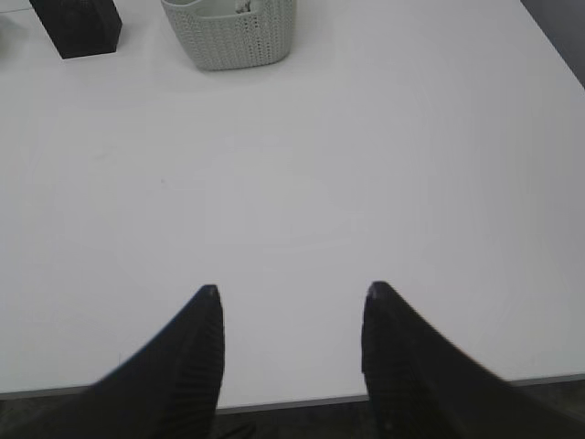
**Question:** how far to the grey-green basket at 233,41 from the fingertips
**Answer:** Approximately 44.3 cm.

